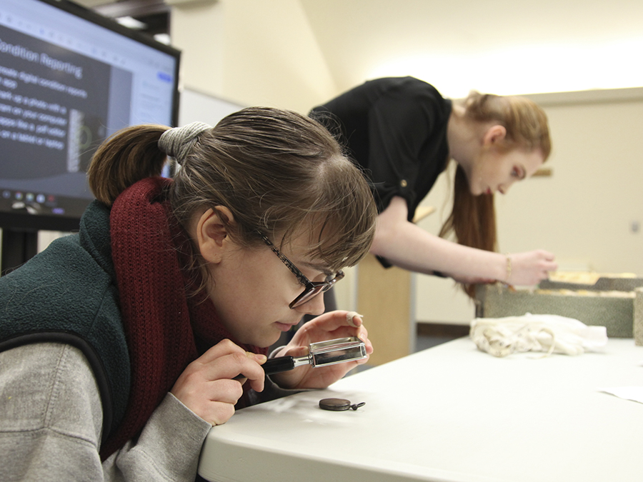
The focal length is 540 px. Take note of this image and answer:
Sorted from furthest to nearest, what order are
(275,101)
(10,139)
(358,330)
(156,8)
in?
1. (275,101)
2. (156,8)
3. (10,139)
4. (358,330)

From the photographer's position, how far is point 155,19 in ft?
12.1

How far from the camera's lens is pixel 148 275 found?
592 millimetres

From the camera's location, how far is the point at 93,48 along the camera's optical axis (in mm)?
1517

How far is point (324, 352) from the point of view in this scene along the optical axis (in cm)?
71

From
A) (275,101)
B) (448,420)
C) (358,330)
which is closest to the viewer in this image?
(448,420)

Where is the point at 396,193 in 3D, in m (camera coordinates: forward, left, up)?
(1.21, -0.17, 0.11)

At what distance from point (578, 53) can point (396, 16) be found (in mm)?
1603

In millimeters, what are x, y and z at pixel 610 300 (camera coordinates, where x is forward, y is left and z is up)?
(1330, -722, -150)

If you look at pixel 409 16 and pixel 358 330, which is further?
pixel 409 16

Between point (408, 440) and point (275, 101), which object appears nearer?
point (408, 440)

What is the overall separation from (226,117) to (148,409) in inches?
14.4

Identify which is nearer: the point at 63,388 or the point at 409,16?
the point at 63,388

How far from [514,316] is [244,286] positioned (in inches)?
34.3

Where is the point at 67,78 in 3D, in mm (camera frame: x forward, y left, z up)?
(1448, 668, 427)

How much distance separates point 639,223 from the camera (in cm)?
493

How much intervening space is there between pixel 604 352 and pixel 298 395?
2.36 ft

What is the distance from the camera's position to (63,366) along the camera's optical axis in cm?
50

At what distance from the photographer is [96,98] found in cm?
153

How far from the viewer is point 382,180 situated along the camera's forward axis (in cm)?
122

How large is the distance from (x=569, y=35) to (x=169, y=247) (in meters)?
4.69

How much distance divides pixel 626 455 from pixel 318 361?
36 cm

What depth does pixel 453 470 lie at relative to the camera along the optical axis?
16.9 inches
